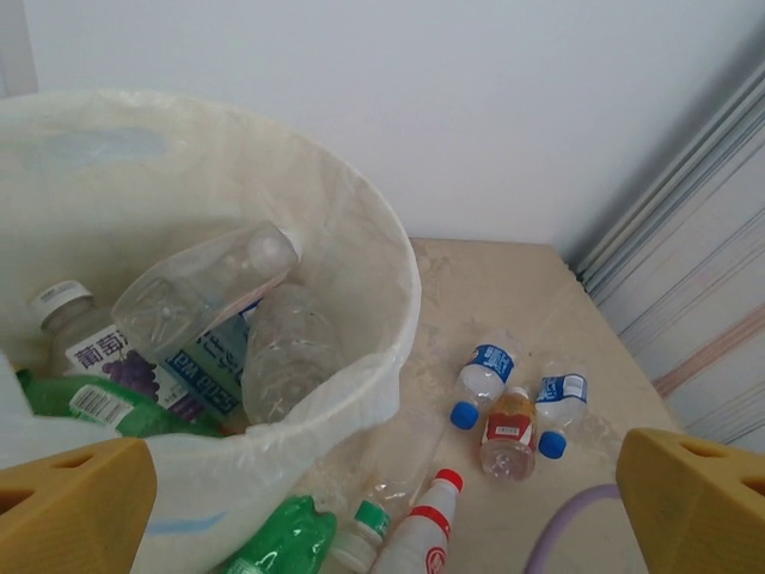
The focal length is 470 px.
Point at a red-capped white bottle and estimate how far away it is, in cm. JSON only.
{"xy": [415, 550], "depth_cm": 41.2}
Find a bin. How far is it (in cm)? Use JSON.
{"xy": [117, 179], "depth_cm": 33.8}
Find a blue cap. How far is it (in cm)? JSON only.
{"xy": [463, 417], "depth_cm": 55.3}
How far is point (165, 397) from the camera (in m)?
0.339
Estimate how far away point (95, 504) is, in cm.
7.8
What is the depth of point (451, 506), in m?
0.471
